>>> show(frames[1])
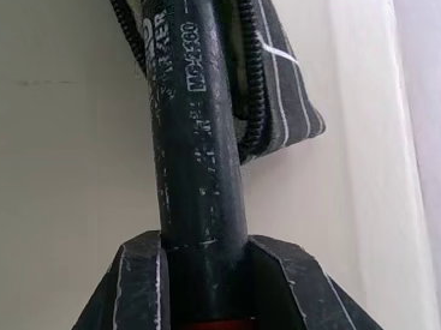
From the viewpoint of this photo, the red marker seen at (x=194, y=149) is 10 cm away.
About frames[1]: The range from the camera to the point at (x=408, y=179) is 27 cm.
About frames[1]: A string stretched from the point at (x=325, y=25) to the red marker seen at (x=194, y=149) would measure 18 cm.
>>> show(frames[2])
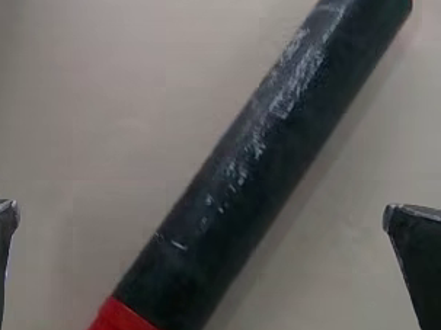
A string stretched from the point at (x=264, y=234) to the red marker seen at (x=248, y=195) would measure 1 cm.
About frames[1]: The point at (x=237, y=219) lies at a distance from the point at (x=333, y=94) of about 17 cm.
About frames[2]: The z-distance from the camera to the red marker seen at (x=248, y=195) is 11 cm.
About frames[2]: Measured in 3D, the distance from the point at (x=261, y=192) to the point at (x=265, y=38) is 4 cm.
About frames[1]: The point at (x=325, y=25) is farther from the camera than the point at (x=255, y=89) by 14 cm.
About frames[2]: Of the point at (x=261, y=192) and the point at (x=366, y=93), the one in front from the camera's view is the point at (x=261, y=192).
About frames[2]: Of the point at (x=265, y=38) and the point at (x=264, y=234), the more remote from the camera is the point at (x=265, y=38).
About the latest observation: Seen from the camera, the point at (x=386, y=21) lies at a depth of 13 cm.
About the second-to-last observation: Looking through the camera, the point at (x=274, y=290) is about 8 cm away.
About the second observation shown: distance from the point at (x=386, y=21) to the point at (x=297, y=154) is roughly 4 cm
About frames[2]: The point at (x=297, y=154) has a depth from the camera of 12 cm.
